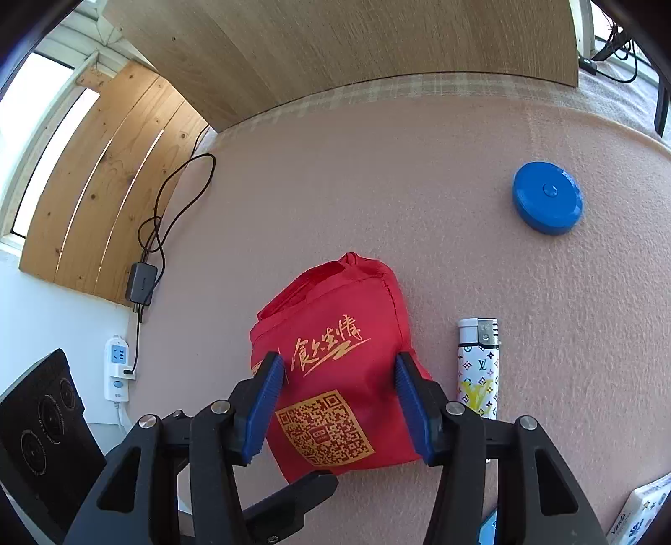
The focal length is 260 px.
The estimated depth of the red bag at (336, 377) from the camera is 10.9 centimeters.
Along the camera's viewing axis, the spot at pixel (384, 491) is 12.7 centimeters out.
The estimated depth of the spot at pixel (446, 436) from the camera is 6.7 centimeters.
Depth-wise, of the blue round lid at (547, 197) and the pink cloth at (378, 168), the nearer is the blue round lid.
Seen from the camera, the patterned lighter at (478, 369) lies at a depth of 11.5 centimeters.
